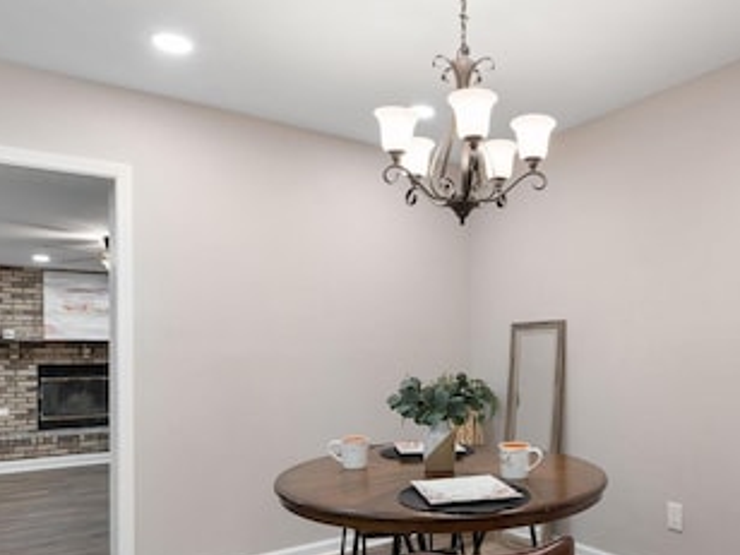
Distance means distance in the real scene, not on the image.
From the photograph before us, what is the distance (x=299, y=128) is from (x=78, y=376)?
18.3 feet

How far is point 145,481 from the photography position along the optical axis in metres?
3.00

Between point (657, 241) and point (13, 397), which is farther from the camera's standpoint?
point (13, 397)

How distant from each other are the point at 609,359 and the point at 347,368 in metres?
1.53

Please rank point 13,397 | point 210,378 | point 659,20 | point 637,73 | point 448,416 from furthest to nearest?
point 13,397 → point 210,378 → point 637,73 → point 659,20 → point 448,416

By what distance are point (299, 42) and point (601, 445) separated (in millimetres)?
2447

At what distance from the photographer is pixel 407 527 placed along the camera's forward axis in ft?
4.82

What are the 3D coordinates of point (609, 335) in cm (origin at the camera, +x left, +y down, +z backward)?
(-130, 32, -304)

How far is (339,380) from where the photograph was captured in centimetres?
356

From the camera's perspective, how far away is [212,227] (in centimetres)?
331

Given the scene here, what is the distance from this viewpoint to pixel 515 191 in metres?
3.70

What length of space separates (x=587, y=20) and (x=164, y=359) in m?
2.46

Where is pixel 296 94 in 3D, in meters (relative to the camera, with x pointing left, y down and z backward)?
(0.33, -0.88, -3.18)

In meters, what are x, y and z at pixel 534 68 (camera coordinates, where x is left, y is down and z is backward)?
(-0.77, -0.92, -2.74)

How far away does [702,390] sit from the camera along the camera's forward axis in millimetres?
2535

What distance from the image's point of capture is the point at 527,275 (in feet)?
11.9

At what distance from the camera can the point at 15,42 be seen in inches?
110

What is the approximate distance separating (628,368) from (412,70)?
1.80 metres

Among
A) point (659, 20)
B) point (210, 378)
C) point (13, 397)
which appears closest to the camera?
point (659, 20)

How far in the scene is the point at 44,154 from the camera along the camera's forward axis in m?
2.99

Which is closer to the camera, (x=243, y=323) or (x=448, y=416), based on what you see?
(x=448, y=416)

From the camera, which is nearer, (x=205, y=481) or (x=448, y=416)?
(x=448, y=416)

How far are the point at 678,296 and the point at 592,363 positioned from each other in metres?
0.63
